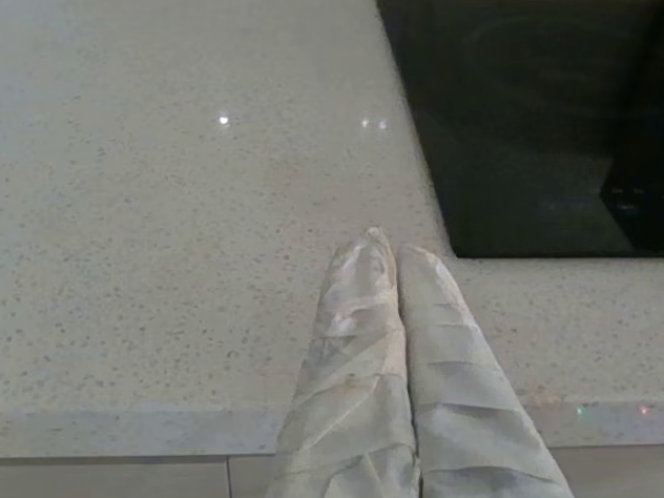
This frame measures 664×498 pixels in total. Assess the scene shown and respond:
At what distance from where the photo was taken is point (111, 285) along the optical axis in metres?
0.35

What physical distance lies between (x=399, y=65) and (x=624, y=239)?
246 mm

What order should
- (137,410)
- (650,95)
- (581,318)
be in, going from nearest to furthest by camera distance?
(137,410), (581,318), (650,95)

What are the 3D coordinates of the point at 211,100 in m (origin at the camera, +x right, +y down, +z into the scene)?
(-0.089, -0.109, 0.512)

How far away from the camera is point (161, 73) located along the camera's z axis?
53.9cm

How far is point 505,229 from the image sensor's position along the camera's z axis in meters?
0.41

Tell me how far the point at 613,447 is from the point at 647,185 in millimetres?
194

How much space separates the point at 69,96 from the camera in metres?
0.50

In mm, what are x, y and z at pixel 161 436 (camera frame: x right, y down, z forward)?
(-77, 85, 301)

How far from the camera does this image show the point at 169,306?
34.5cm

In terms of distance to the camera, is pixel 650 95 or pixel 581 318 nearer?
pixel 581 318

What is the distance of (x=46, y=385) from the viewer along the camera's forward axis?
0.30 meters

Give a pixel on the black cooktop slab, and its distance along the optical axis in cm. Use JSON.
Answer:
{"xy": [630, 118], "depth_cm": 52.2}

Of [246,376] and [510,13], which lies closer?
[246,376]

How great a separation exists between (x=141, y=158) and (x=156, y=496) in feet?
0.73

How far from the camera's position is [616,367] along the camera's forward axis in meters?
0.33

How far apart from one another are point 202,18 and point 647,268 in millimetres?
437

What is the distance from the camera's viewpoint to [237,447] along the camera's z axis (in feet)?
1.01
